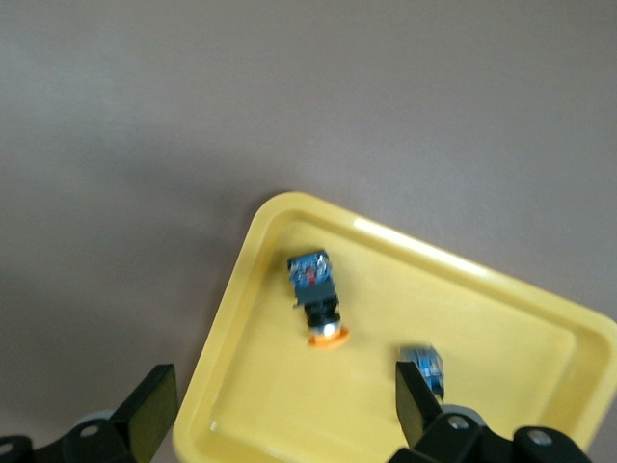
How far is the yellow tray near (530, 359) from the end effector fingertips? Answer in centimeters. ~27.5 centimeters
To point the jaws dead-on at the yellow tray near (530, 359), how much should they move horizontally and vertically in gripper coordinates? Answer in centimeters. right 21.1 centimeters, down 7.4 centimeters
